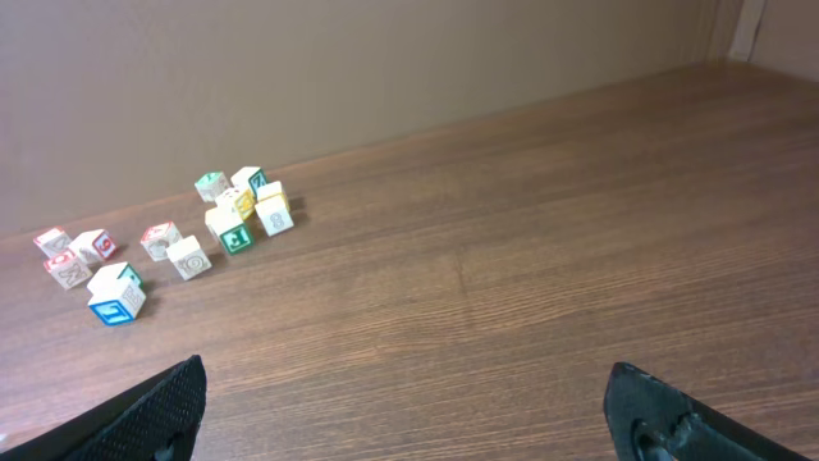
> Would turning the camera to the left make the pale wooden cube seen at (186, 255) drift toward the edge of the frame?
No
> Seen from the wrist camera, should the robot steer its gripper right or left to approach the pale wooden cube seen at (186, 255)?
Left
